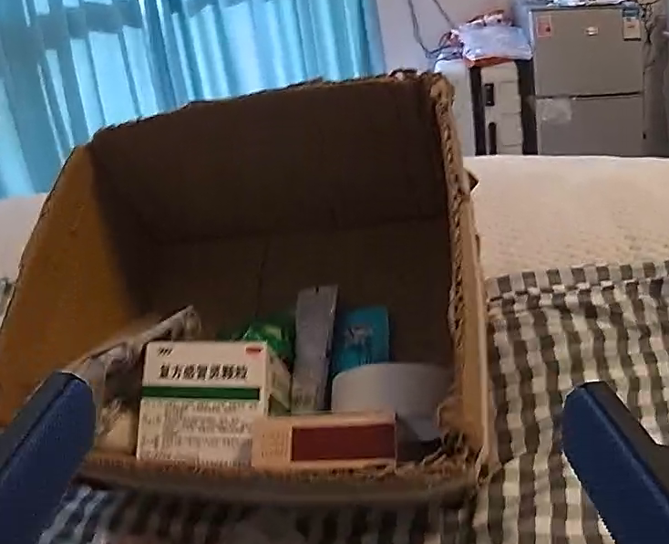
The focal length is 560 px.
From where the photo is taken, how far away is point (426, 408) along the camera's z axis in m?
0.277

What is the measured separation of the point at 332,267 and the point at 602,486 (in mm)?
344

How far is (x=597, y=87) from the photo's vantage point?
5.250ft

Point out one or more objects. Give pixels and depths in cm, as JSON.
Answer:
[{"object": "white roll", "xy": [391, 391], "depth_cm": 28.3}, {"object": "flat red-and-cream packet", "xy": [328, 439], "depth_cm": 26.1}, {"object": "grey sachet", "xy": [313, 343], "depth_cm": 37.5}, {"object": "teal packet", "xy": [365, 334], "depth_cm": 38.3}, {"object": "green-and-white medicine carton", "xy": [209, 400], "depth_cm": 30.0}]

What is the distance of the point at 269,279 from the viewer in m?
0.433

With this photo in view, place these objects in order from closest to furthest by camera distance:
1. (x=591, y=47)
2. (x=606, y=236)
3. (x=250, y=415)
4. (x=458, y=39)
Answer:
1. (x=250, y=415)
2. (x=606, y=236)
3. (x=591, y=47)
4. (x=458, y=39)

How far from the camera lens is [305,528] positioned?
32.0cm

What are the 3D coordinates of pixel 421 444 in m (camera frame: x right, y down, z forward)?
(0.042, 0.084, 0.262)

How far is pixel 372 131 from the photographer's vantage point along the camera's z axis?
346 mm

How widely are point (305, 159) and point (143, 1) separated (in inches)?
79.75

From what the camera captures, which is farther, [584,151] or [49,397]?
[584,151]

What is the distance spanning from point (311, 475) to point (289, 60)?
215.7 centimetres

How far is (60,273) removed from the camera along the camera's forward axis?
34.9 cm

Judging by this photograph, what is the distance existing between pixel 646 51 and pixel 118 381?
2.024 m

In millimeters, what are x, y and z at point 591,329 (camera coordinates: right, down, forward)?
(171, 41, 347)

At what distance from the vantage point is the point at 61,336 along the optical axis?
34.8 centimetres

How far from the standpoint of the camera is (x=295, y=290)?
422 millimetres

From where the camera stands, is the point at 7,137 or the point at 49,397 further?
the point at 7,137
